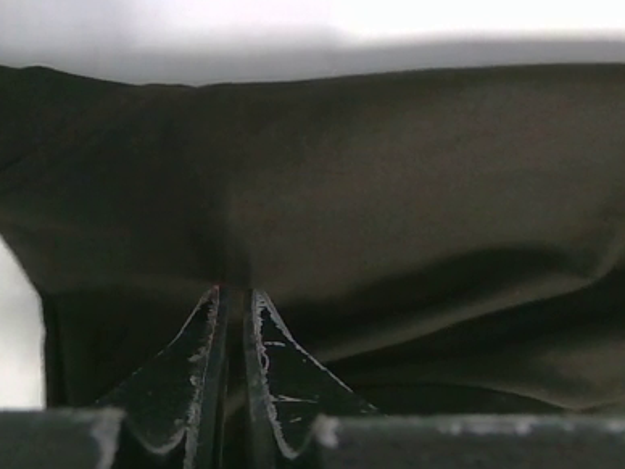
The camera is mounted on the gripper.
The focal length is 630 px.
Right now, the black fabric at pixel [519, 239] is 84 millimeters from the gripper tips.
